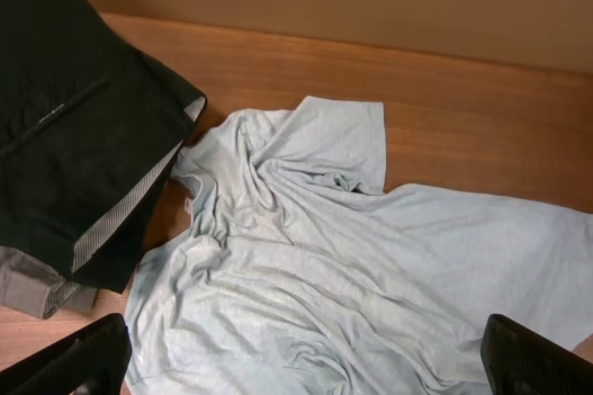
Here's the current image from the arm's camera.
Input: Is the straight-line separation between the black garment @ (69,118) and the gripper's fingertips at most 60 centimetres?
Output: yes
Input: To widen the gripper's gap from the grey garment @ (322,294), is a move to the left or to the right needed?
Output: left
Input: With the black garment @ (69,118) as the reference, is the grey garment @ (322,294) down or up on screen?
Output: down
